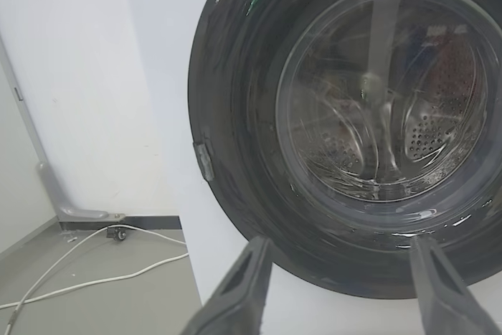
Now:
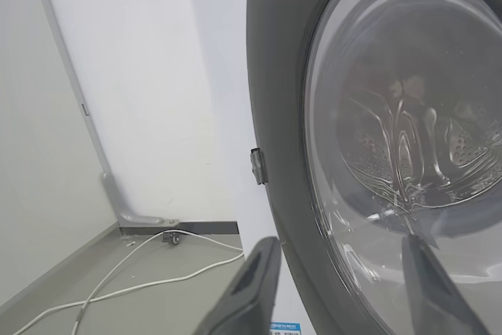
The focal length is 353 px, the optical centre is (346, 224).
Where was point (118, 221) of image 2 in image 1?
[57, 215]
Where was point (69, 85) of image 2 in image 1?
[0, 67]
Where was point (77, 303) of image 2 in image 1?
[10, 304]
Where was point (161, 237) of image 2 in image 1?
[105, 232]
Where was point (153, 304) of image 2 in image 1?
[95, 304]
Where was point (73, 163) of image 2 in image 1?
[5, 152]
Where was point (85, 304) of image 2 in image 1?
[19, 305]
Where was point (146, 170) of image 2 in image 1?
[88, 161]
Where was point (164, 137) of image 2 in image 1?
[108, 126]
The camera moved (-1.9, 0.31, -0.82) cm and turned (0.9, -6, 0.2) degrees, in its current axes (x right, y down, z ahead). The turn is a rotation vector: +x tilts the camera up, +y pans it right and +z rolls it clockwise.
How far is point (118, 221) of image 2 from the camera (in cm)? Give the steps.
Same point in image 1: (57, 215)
Lens distortion: too large to triangulate
Depth by eye ≈ 123.8 cm
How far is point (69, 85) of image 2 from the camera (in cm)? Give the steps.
Same point in image 1: (0, 67)
Lens distortion: too large to triangulate
Depth by eye ≈ 103.1 cm
